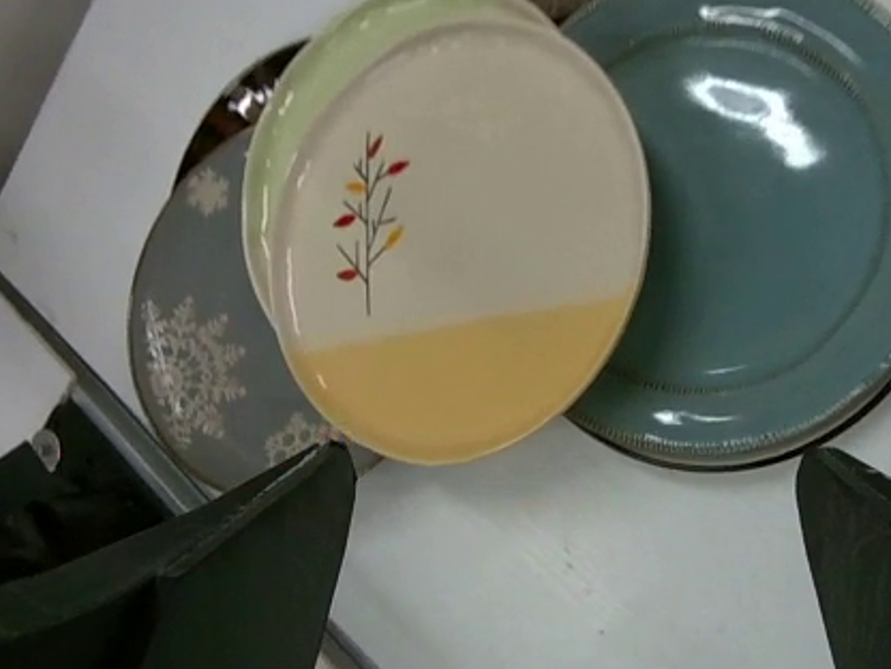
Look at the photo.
Query: how far ahead of the gripper tips is the teal plate near column 795, row 121 along its axis
Reply in plain English.
Result: 23.7 centimeters.
Query: How much lateral travel brings the tool tip in line with the cream plate near column 461, row 228? Reply in plain English.
Result: 5.3 centimeters to the left, roughly.
Query: What direction, left or right, puts the gripper in line with the teal plate near column 795, row 121? Reply in plain English.
Result: Right, as far as I can tell.
Query: How should I move, left or right, to get my gripper in line with the grey deer plate near column 223, row 402? Reply in plain English.
Result: The answer is left.
Query: The grey deer plate near column 223, row 402 — how far ahead of the fingertips along the approach axis? Reply in plain English.
Result: 20.2 centimeters more.
Query: How far does the hand need to go straight ahead to be even with the cream plate near column 461, row 228? Reply in plain English.
Result: Around 21.9 centimeters forward.
